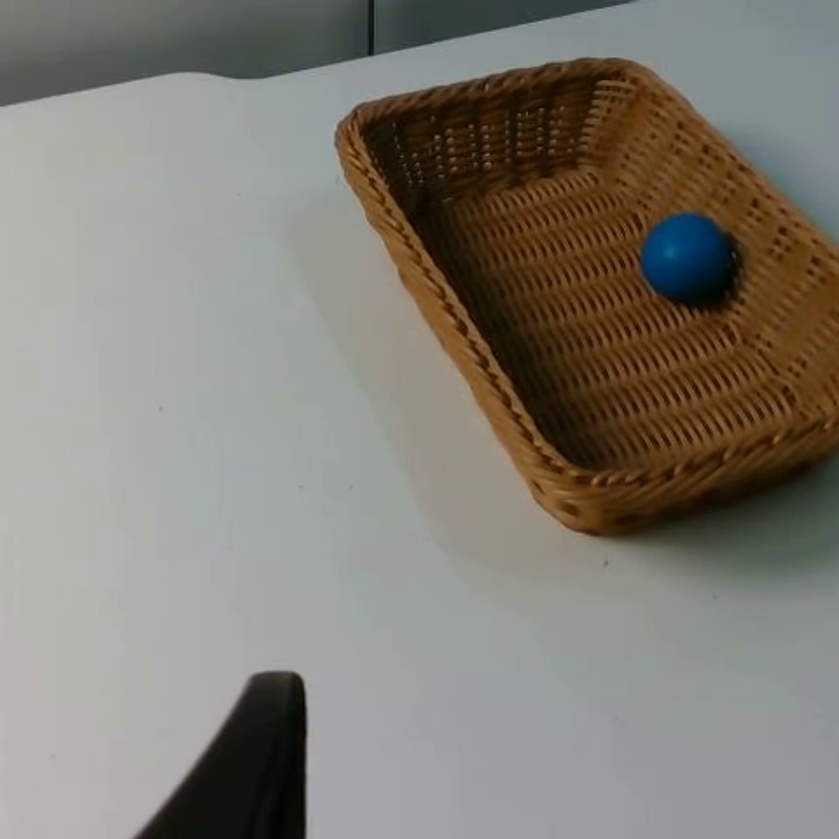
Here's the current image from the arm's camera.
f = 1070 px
Jaw opening for the ball at (x=686, y=257)?
About 5.3 cm across.
From where the camera stands, is the basket at (x=446, y=315) or the ball at (x=686, y=257) closer?
The basket is closer to the camera.
